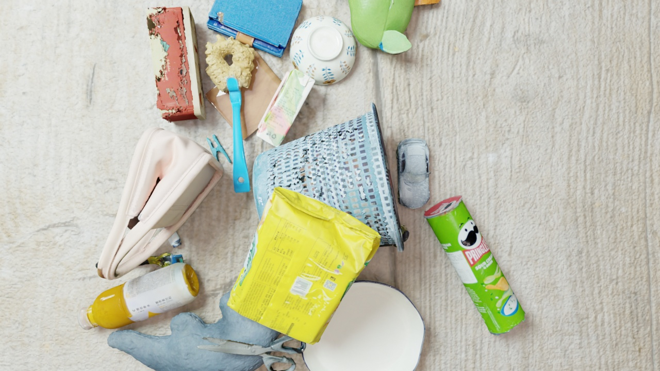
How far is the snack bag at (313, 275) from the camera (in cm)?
65.6
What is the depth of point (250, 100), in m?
0.78
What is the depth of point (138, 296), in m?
0.72
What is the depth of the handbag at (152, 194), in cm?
69.2
